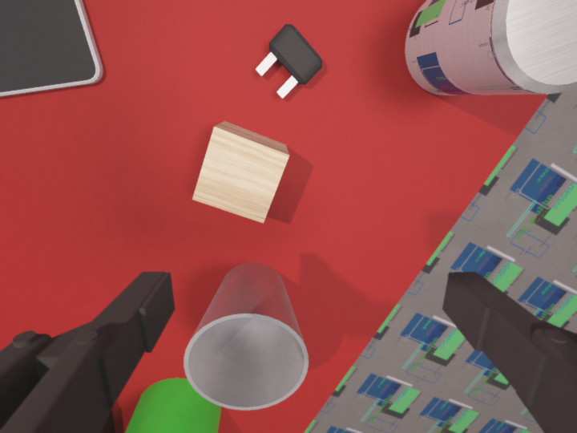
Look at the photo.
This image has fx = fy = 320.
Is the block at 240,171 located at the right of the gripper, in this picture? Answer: No.
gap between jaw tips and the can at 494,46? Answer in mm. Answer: I'd put it at 144 millimeters.
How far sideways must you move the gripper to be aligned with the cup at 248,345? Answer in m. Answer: That's 0.043 meters left.
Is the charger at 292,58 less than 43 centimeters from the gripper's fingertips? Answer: Yes.
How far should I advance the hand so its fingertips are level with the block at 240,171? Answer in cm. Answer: Around 11.4 centimeters to go.
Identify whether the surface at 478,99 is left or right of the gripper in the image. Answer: Right for the surface at 478,99.
